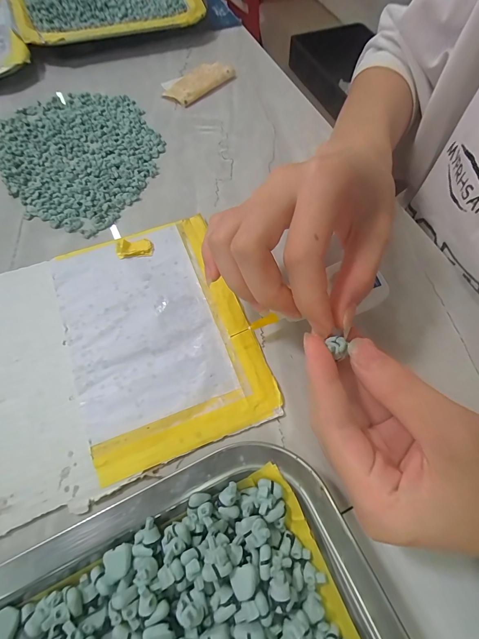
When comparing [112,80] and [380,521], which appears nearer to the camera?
[380,521]

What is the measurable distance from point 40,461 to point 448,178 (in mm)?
309

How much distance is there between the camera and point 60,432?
17.8cm

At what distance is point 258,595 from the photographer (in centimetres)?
13.6

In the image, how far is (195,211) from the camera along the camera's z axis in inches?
9.88

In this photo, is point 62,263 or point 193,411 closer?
point 193,411

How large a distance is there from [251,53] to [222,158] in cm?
15.8

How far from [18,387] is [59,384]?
0.023m

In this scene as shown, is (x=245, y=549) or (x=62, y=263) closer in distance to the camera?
(x=245, y=549)

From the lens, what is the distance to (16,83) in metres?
0.308

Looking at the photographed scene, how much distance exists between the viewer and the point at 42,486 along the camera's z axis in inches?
6.56

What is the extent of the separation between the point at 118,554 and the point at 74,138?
304mm

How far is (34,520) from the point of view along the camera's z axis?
0.531 ft

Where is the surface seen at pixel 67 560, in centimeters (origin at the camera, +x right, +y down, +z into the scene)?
(-7.6, 10.6, 14.3)

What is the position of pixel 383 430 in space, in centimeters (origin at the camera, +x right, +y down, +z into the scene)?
(7.0, 5.4, 15.9)

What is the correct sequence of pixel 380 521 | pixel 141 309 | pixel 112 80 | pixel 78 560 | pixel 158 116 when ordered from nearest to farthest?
1. pixel 380 521
2. pixel 78 560
3. pixel 141 309
4. pixel 158 116
5. pixel 112 80

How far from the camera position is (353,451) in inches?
5.18

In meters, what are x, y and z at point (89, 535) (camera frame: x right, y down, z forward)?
(-0.068, 0.097, 0.146)

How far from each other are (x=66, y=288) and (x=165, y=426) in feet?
0.370

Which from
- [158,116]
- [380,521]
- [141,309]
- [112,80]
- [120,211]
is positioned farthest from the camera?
[112,80]

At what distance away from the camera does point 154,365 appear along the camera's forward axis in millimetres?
194

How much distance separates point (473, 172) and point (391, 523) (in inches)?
7.97

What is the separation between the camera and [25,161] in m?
0.265
